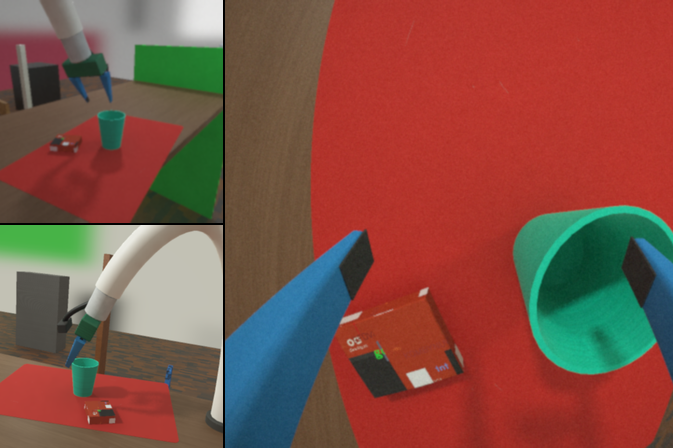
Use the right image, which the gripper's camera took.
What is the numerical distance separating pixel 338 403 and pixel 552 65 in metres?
0.334

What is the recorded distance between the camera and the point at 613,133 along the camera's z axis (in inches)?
7.53

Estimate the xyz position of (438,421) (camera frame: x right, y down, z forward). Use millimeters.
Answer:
(-17, 175, 225)

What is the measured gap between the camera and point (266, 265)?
0.211 meters

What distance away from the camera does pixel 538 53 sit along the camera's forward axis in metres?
0.186

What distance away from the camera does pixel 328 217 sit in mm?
205

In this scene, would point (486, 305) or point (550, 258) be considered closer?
point (550, 258)

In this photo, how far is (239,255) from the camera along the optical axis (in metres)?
0.211

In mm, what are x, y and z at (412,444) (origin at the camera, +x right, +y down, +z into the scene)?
(-45, 210, 230)

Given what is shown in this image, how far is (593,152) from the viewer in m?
0.194

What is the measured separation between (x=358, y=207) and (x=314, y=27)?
153 millimetres

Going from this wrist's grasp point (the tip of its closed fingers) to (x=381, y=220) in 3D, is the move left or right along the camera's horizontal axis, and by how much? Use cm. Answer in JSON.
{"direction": "left", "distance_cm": 6.1}

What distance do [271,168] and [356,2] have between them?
0.145 metres

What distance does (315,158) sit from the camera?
20.0cm

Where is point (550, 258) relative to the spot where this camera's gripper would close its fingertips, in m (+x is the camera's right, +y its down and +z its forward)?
(0.024, 0.005, 0.023)

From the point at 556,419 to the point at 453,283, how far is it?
17.1 cm

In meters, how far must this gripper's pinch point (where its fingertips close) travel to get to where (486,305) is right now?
0.137

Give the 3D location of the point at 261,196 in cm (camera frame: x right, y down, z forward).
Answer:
(-15.0, -2.1, 20.5)

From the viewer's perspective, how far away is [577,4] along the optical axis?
178mm

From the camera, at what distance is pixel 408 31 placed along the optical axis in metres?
0.187

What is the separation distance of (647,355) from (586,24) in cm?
30.0

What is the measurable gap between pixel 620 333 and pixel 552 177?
0.378ft
